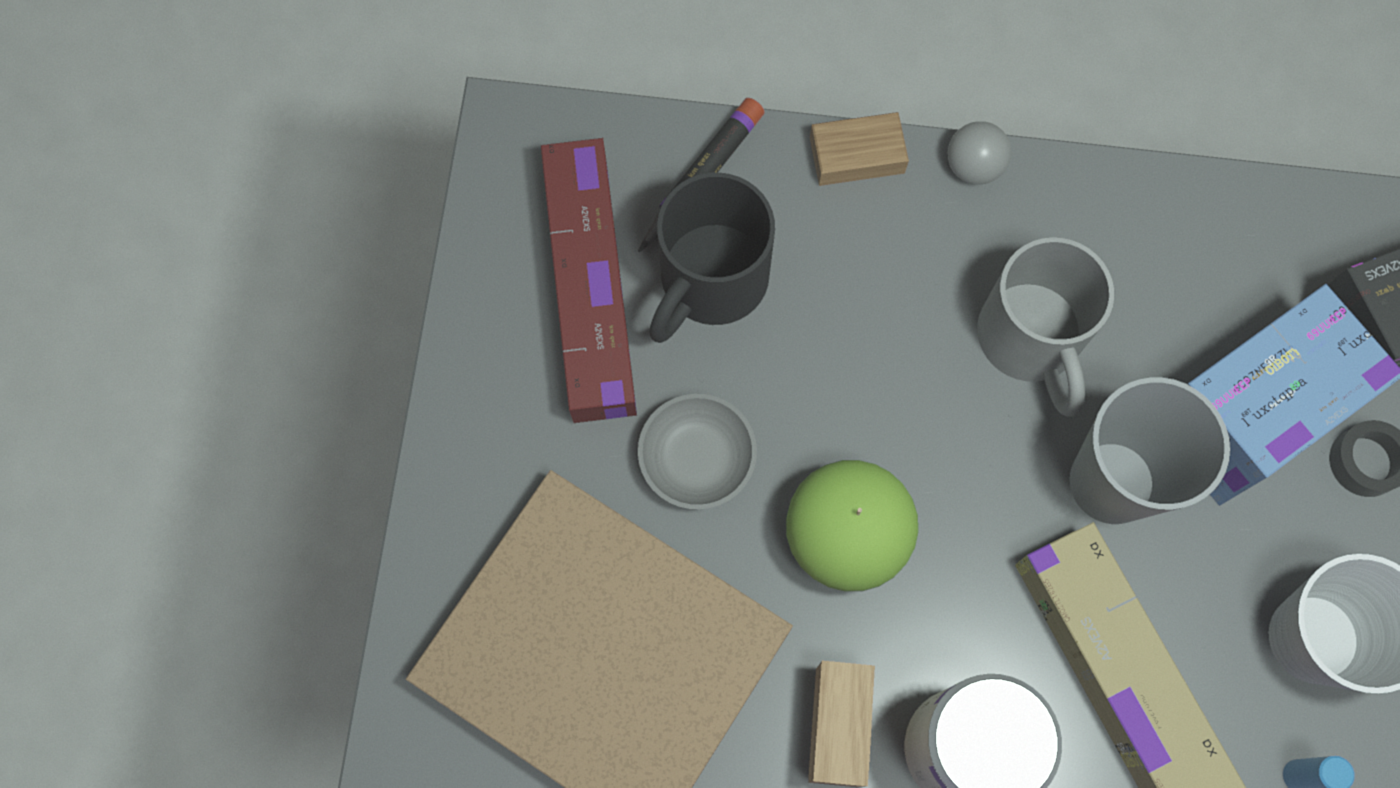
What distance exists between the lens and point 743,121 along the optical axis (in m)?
1.016

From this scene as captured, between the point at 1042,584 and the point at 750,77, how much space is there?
1031 mm

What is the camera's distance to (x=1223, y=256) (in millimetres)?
1006

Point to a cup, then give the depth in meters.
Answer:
[1343, 626], 0.932 meters

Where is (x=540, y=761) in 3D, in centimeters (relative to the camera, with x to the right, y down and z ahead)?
(-9.7, 22.3, 89.2)

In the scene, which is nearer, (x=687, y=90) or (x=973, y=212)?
(x=973, y=212)

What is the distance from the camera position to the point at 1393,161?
176.1cm

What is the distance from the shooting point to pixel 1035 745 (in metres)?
0.810

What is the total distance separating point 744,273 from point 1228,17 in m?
1.164

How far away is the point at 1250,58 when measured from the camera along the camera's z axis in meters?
1.799

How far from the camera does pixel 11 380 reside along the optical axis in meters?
1.691

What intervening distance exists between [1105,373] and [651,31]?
0.992 m

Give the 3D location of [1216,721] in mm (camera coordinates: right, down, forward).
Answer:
(323, 205, 920)

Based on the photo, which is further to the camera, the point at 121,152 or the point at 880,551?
the point at 121,152

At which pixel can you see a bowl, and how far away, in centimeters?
[697, 451], 96.5 centimeters

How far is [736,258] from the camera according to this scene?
1002 millimetres

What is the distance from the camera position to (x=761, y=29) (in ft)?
5.944

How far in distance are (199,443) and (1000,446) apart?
3.407 ft

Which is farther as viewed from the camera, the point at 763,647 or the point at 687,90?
the point at 687,90
